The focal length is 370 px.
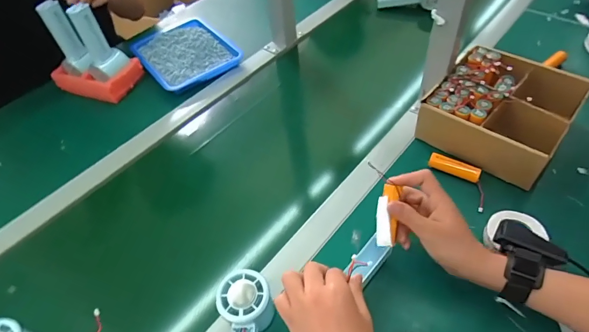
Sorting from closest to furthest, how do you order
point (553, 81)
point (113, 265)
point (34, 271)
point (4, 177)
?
point (553, 81)
point (4, 177)
point (34, 271)
point (113, 265)

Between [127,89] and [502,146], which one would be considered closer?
[502,146]

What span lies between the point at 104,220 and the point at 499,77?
0.966 metres

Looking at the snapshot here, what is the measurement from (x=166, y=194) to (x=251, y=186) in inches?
9.38

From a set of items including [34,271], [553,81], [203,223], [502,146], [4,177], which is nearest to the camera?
[502,146]

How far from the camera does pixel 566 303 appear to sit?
0.375 metres

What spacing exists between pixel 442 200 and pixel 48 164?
63.4cm

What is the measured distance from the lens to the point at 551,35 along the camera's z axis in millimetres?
754

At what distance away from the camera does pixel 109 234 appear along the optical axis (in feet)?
3.307

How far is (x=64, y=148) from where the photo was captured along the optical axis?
0.665 meters

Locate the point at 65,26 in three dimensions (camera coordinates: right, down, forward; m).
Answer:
(-0.415, -0.253, 0.685)

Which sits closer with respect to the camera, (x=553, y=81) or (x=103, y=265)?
(x=553, y=81)

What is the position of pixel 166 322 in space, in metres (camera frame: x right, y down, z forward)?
(-0.361, 0.441, 1.069)

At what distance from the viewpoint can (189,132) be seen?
988 mm

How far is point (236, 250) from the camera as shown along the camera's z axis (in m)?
1.177

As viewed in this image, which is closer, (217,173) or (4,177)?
(4,177)

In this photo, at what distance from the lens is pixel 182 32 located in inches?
32.63

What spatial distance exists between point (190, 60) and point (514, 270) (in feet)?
2.195

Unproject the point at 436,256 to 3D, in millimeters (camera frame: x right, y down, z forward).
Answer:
(158, 100, 413)

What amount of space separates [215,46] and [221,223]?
1.800ft

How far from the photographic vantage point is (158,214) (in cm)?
106.4

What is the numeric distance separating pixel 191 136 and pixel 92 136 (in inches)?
13.22

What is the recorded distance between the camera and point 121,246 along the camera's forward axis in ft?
3.364
